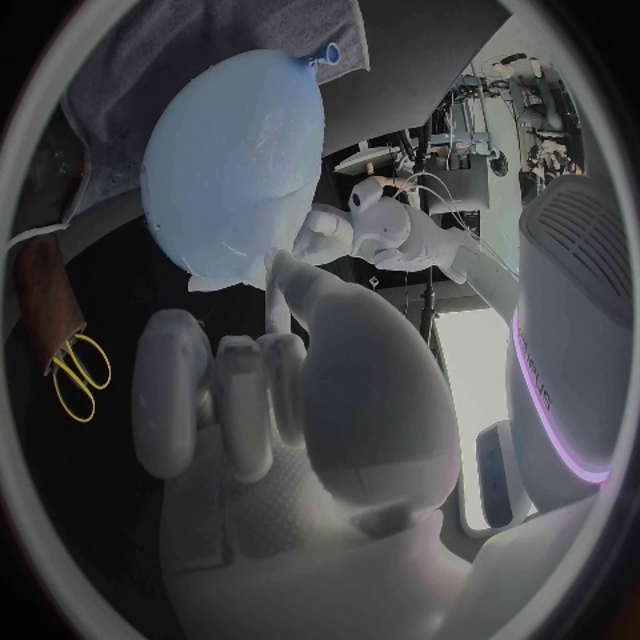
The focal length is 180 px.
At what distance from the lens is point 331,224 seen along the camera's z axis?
0.769ft

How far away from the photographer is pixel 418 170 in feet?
1.821

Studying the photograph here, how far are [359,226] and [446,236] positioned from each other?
0.825ft

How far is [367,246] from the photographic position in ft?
0.972

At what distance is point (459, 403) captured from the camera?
1328mm

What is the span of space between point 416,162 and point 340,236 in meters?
0.619

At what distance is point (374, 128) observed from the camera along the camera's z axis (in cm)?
37.9

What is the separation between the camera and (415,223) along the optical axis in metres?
0.294

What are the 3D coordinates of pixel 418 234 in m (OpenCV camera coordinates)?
(0.194, -0.130, 0.293)

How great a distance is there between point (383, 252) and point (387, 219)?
0.048 meters

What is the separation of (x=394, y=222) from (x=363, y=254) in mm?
75

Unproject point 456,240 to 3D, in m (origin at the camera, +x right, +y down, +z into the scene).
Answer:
(0.351, -0.157, 0.348)

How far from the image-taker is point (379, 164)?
135.6cm

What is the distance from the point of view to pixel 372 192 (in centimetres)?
24.2
